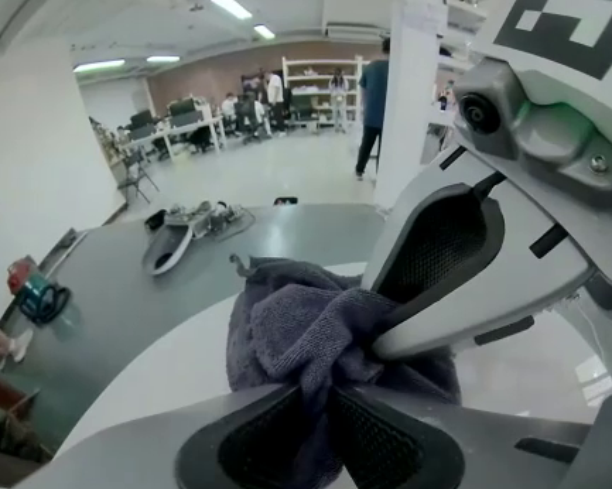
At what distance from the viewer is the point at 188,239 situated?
1388 millimetres

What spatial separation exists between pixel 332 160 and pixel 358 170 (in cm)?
76.3

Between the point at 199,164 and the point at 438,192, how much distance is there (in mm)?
4406

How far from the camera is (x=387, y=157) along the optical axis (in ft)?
5.811

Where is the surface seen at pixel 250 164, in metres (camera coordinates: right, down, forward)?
(-0.900, -1.330, 3.452)

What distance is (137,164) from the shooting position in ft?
9.855

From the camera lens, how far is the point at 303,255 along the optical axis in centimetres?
131.9

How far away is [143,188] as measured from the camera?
3.113 meters

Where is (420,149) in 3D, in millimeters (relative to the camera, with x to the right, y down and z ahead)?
(865, -757, 1498)

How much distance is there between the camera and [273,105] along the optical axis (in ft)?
15.403

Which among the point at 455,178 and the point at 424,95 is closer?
the point at 455,178

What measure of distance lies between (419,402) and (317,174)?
3129 millimetres

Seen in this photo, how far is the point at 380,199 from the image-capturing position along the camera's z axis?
2049 mm

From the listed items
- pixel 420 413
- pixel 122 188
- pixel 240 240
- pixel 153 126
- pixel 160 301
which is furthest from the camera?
pixel 153 126

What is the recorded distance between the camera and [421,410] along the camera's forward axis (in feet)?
0.177

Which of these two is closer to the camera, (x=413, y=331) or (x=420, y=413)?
(x=420, y=413)

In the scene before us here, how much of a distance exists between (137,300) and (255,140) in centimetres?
430.5

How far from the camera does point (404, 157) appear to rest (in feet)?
5.382

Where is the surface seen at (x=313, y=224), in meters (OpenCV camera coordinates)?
(0.051, -0.150, 1.562)

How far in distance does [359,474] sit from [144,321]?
138.3cm

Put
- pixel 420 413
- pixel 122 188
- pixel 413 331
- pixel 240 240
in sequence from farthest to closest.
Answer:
1. pixel 122 188
2. pixel 240 240
3. pixel 413 331
4. pixel 420 413

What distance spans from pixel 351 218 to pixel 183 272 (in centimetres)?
124.4

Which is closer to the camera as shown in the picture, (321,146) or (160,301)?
(160,301)
